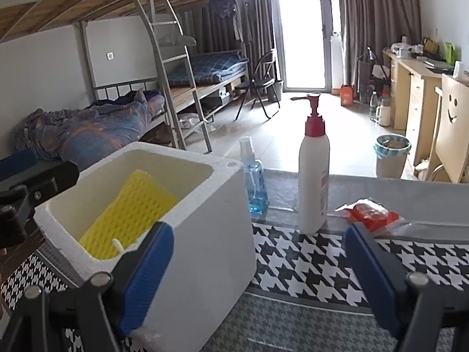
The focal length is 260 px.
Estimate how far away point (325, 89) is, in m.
3.80
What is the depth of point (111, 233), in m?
0.21
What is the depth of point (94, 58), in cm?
223.5
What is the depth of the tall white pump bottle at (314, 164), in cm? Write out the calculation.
True size ~ 4.1 cm
Endpoints: (298, 163), (329, 165)
Size in the image = sqrt((329 - 298)**2 + (165 - 163)**2) = 31 px
Depth = focal length * true size / size in the image = 260 * 4.1 / 31 = 34.4 cm
